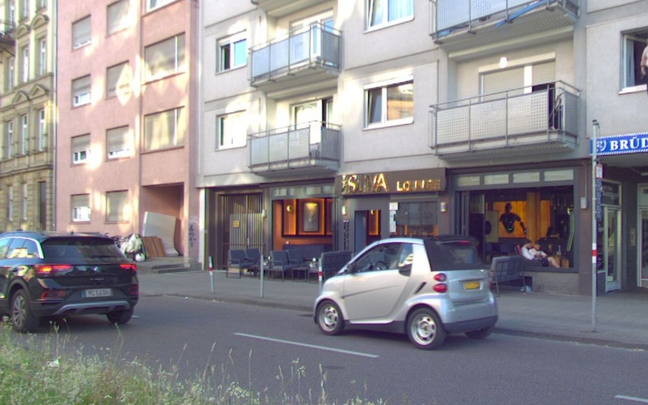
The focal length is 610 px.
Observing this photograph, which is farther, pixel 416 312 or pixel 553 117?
pixel 553 117

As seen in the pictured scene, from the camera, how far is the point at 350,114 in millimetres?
18540

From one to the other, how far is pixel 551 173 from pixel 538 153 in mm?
662

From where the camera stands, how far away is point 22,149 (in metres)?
37.0

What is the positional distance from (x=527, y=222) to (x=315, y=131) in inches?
300

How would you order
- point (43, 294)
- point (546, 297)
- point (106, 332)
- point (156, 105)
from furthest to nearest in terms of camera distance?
point (156, 105) → point (546, 297) → point (106, 332) → point (43, 294)

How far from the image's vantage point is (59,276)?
903cm

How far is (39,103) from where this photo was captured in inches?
1372

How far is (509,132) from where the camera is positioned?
45.1ft

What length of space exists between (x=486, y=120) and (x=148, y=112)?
658 inches

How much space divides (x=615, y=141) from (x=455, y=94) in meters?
4.77

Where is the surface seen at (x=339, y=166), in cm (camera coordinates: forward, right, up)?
(1876, 51, 105)

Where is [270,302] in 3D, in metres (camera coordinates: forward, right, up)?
(14.18, -1.21, -2.23)

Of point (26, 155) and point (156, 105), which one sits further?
point (26, 155)

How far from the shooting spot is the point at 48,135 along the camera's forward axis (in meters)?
33.9

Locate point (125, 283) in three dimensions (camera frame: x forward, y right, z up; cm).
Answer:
(958, -300, -121)

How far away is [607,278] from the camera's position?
14.3 meters

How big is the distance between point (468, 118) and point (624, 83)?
3540mm

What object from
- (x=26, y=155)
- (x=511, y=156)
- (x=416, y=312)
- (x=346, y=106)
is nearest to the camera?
(x=416, y=312)

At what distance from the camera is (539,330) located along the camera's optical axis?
9410 mm

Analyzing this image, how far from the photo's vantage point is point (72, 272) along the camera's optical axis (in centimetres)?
912

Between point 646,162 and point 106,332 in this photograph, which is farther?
point 646,162

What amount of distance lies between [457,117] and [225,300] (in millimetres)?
7110
